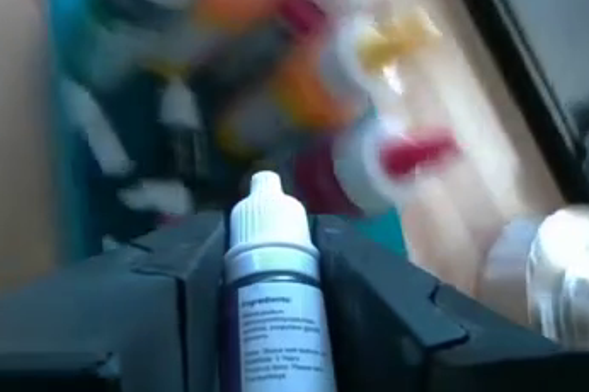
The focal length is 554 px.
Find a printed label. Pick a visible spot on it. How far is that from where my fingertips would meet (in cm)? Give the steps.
Where the fingertips would meet: pixel (276, 236), depth ≈ 10.9 cm
Printed label: pixel (275, 320), depth ≈ 8.3 cm
Forward = object depth - fingertip depth = 8.3 - 10.9 = -2.6 cm
Right of the fingertips ≈ -0.3 cm
Down from the fingertips ≈ 0.8 cm
Straight-line distance = √(forward² + right² + down²) = √((-2.6)² + (-0.3)² + 0.8²) = 2.7 cm
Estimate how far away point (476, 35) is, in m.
0.388
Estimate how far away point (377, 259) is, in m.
0.082
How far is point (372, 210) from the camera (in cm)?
19.5
